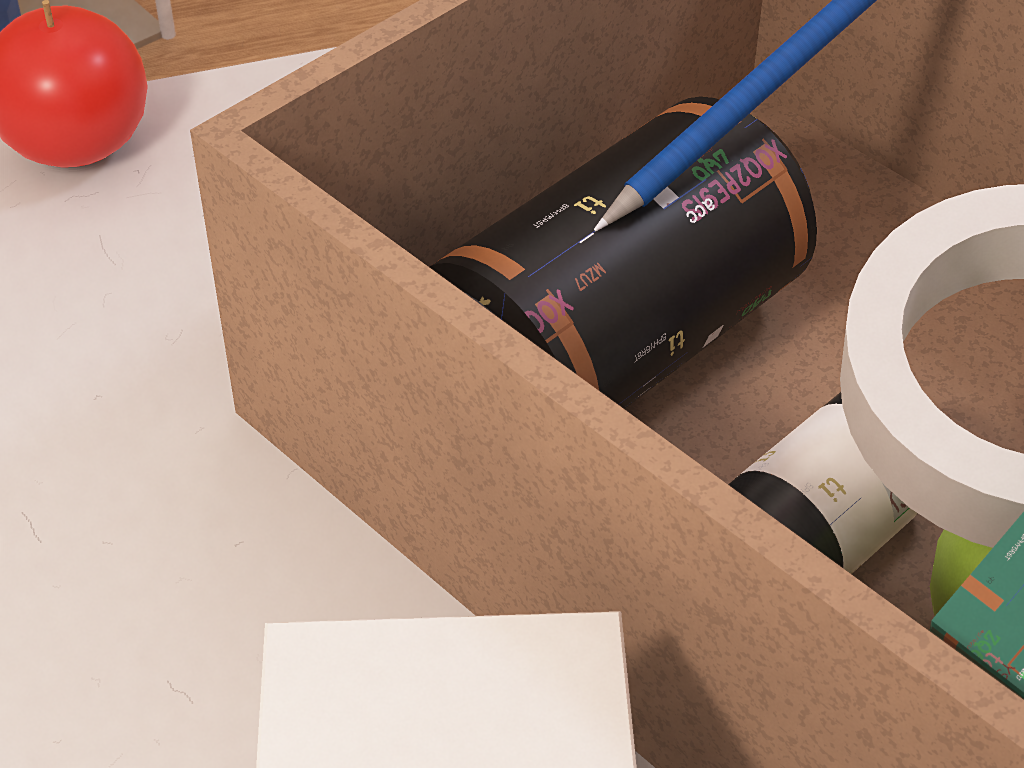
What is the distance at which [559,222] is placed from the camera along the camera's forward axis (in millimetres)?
563

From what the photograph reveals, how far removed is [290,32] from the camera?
81.48 inches

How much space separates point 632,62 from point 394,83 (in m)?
0.121

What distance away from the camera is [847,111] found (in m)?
0.690

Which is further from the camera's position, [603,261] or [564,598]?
[603,261]

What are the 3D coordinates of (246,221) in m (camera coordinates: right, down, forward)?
(-0.076, -0.046, 0.526)

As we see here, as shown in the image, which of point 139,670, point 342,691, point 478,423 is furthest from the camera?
point 139,670

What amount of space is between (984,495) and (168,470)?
0.265 metres

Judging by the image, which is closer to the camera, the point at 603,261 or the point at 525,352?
the point at 525,352

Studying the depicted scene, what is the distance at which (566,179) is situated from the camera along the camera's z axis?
0.588m

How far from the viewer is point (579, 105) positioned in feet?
2.101

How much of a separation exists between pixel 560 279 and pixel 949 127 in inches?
7.37

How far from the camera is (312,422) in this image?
568 millimetres

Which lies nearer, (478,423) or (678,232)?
(478,423)

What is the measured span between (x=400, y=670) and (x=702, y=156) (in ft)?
0.717

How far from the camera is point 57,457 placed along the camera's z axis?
0.597 m

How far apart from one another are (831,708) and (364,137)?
23.3 cm

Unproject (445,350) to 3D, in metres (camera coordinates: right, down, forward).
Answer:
(-0.017, -0.009, 0.480)

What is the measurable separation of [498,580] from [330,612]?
0.058 meters

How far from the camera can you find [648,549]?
1.500 ft

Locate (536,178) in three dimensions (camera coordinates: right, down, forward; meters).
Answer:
(0.009, -0.072, 0.646)

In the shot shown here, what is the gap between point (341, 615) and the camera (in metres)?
0.555

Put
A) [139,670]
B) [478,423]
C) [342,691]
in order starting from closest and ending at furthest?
[342,691], [478,423], [139,670]
